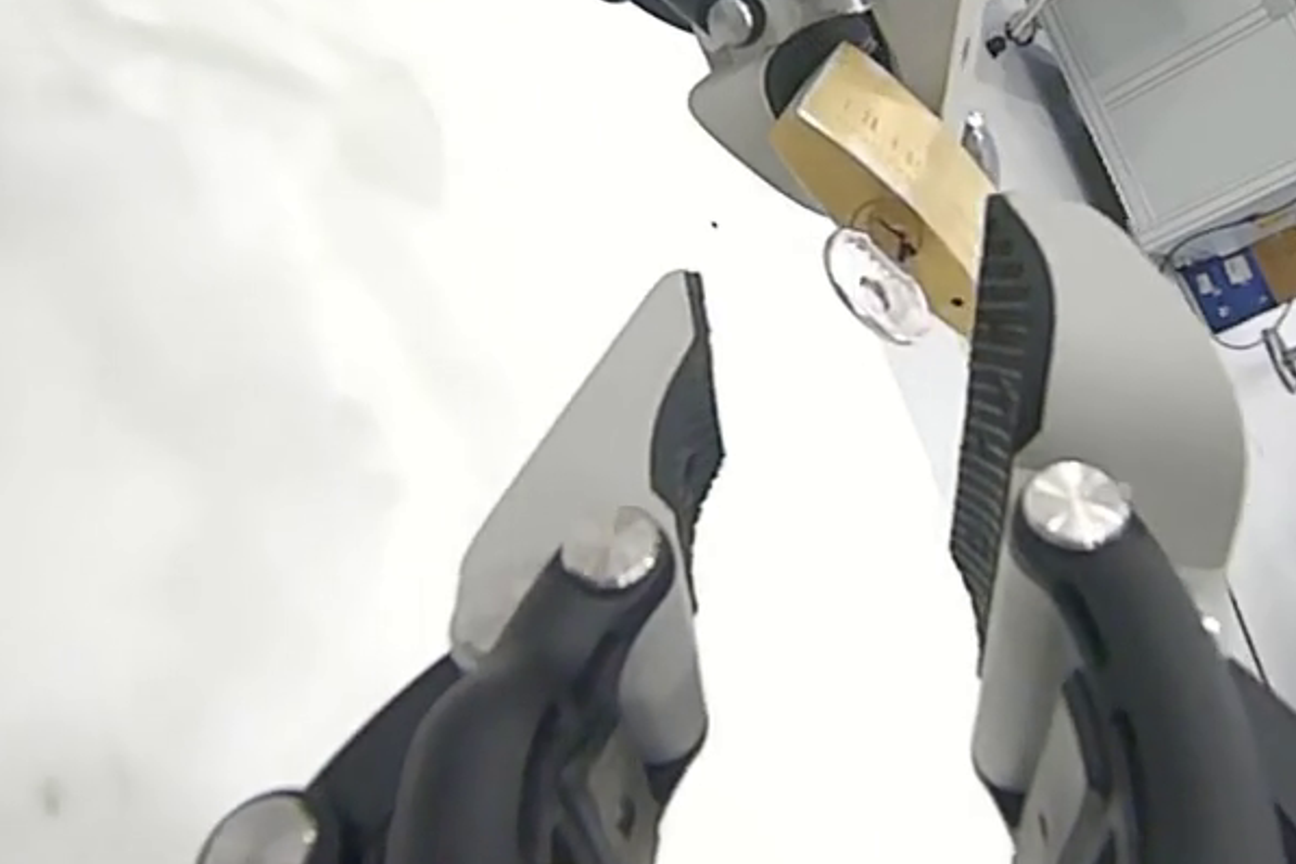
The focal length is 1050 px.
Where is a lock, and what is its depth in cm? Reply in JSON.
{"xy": [888, 155], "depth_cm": 15.9}
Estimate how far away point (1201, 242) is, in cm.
356.0
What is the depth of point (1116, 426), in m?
0.10
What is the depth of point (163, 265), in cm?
26.7
